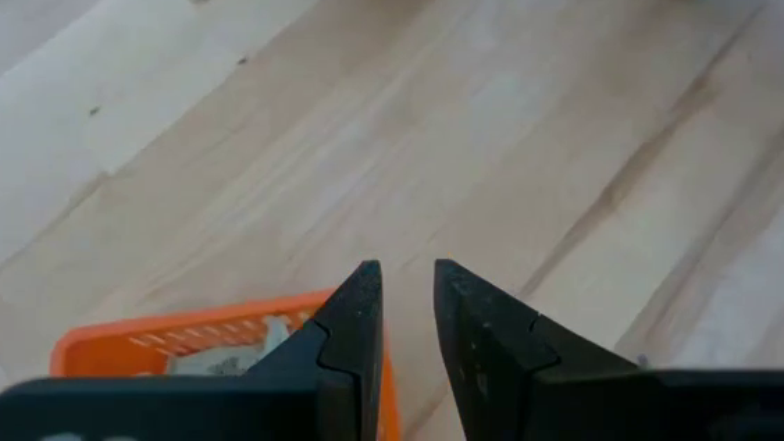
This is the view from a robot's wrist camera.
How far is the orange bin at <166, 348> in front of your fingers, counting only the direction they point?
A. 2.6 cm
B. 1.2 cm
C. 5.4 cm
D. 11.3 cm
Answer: C. 5.4 cm
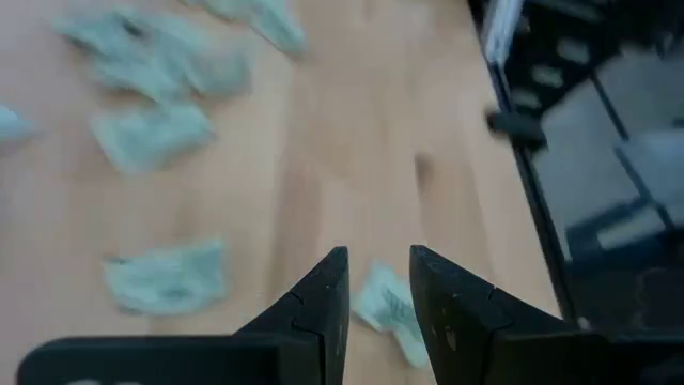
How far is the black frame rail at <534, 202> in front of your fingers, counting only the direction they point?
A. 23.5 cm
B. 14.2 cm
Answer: B. 14.2 cm
